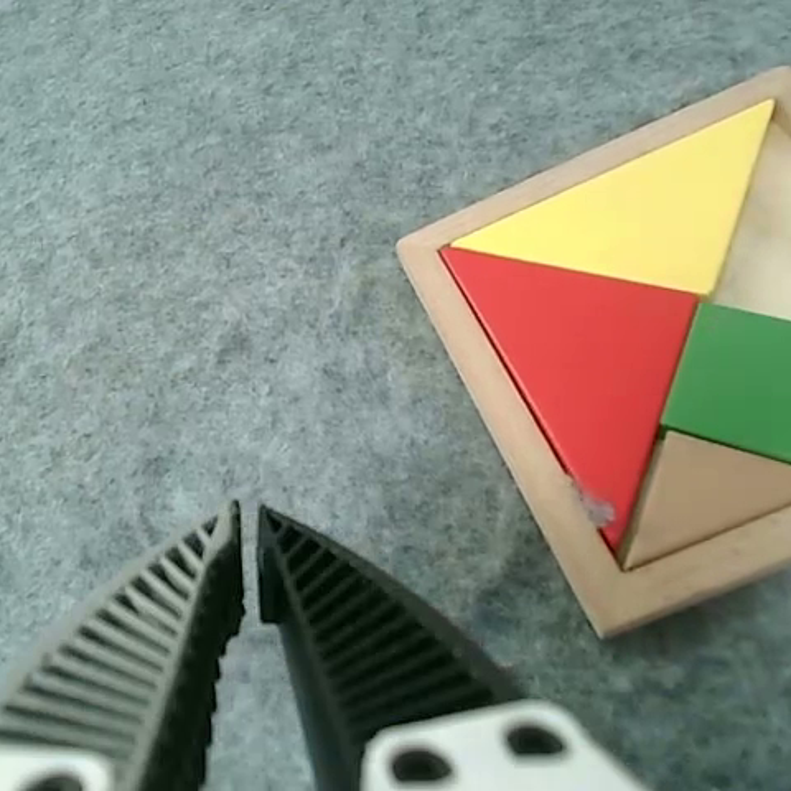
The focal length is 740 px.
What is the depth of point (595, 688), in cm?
15.7
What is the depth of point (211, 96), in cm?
29.2
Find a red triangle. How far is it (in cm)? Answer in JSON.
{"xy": [589, 345], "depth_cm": 18.3}
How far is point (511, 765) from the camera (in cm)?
7.1
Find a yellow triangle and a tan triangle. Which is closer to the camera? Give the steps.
Yellow triangle: pixel (655, 221), depth ≈ 19.6 cm
Tan triangle: pixel (706, 486), depth ≈ 16.0 cm
Depths: 16.0 < 19.6
Answer: tan triangle
